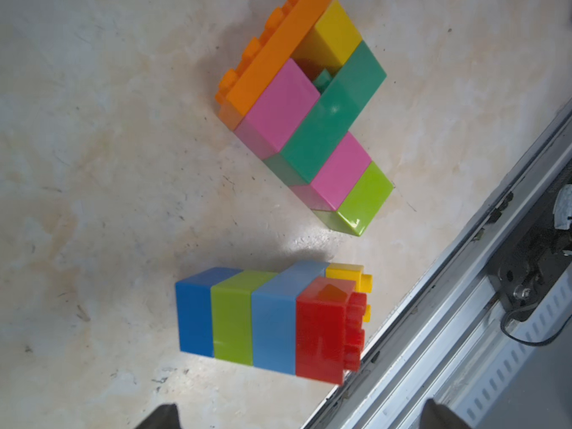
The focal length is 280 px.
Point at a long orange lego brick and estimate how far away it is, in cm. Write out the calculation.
Pixel: (290, 21)
Edge pixels: (253, 37), (285, 61)
Size in the image = √((285 − 253)² + (61 − 37)²) = 40 px
Actual size ≈ 1.6 cm
Distance from the camera = focal length × actual size / size in the image = 280 × 1.6 / 40 = 11.2 cm
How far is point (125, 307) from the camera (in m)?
0.138
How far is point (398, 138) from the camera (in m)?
0.176
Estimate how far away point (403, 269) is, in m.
0.198
